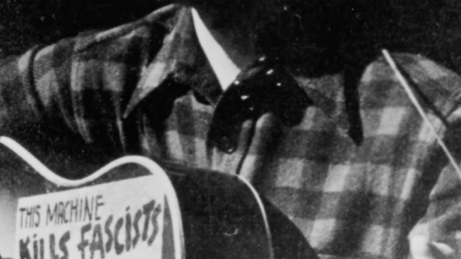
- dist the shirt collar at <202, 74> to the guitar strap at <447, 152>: 0.36 m
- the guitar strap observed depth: 1.40 m
